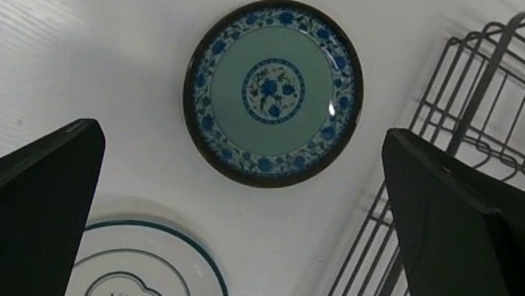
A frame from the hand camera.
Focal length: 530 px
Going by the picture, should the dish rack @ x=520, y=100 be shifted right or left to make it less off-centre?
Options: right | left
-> left
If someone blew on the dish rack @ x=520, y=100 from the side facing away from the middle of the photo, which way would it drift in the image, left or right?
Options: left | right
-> left
